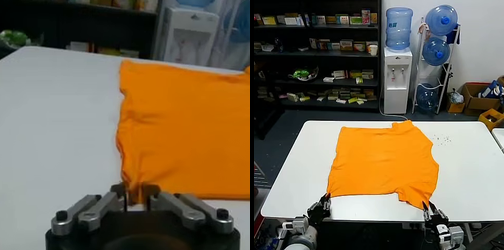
Would the cloth at <238, 132> be more than 0.16 m from the camera in this shot?
(A) Yes
(B) No
(A) Yes
Distance from camera to point <131, 54>: does it exceed 0.8 m?
(A) No
(B) Yes
(B) Yes
distance from camera to point <134, 9>?
(A) 1.70 m
(B) 2.83 m
(A) 1.70 m
What distance separates point <129, 205> from the camera?
(A) 0.12 m
(B) 0.07 m
(C) 0.22 m
(D) 0.38 m
(C) 0.22 m
Is point <231, 91> more remote from the camera than point <230, 43>?
(A) Yes
(B) No
(B) No
What's the depth to point <230, 51>?
(A) 1.94 m
(B) 1.10 m
(A) 1.94 m
depth of point <231, 66>
(A) 1.31 m
(B) 3.01 m
(C) 1.99 m
(C) 1.99 m
